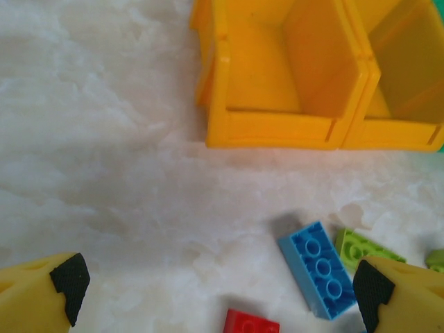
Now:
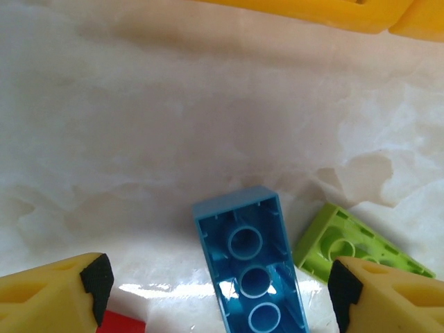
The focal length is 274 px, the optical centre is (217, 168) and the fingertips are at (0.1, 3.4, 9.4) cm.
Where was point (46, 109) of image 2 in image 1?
[201, 202]
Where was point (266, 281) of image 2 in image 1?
[328, 267]
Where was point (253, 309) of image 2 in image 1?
[327, 283]
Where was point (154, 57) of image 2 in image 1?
[243, 173]
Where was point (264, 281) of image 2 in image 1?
[327, 267]
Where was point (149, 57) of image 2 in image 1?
[241, 173]
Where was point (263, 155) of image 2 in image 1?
[301, 210]
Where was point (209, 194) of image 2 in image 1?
[282, 234]
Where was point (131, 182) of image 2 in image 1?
[244, 233]
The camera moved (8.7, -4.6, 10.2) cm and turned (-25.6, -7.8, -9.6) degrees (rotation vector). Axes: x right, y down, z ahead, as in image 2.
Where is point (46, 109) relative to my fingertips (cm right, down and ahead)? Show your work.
Match in image 1: (201, 202)
Lens distortion: small
Without the rotation = (201, 202) rotated by (25.6, 7.8, 9.6) degrees = (244, 76)
Parallax in x = 244 - 46 = 198 px
Pixels from centre = 244 - 217 = 27 px
Depth = (focal length * move right - pixels from centre * move ahead) / parallax = (274 * 8.7 - 27 * 10.2) / 198 = (2383.8 - 275.4) / 198 = 2108.4 / 198 = 10.6 cm
Right of the camera = (x - centre x) * depth / focal length = (46 - 217) * 10.6 / 274 = -6.6 cm
Down from the camera = (y - centre y) * depth / focal length = (109 - 168) * 10.6 / 274 = -2.3 cm
From the fingertips = (right, down, depth) - fingertips = (-6.6, -2.3, 10.6) - (0.1, 3.4, 9.4) = (-6.7, -5.7, 1.2) cm
Between the fingers? no
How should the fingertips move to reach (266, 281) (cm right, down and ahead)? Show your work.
Match in image 1: (328, 267)
Lens distortion: small
Without the rotation = (328, 267) rotated by (25.6, 7.8, 9.6) degrees = (356, 163)
Parallax in y = 163 - 281 = -118 px
Pixels from centre = 163 - 168 = -5 px
Depth = (focal length * move down - pixels from centre * move ahead) / parallax = (274 * (-4.6) - (-5) * 10.2) / (-118) = (-1260.4 - (-51)) / (-118) = -1209.4 / (-118) = 10.2 cm
Right of the camera = (x - centre x) * depth / focal length = (266 - 217) * 10.2 / 274 = 1.8 cm
Down from the camera = (y - centre y) * depth / focal length = (281 - 168) * 10.2 / 274 = 4.2 cm
From the fingertips = (right, down, depth) - fingertips = (1.8, 4.2, 10.2) - (0.1, 3.4, 9.4) = (1.7, 0.8, 0.8) cm
Between the fingers? maybe
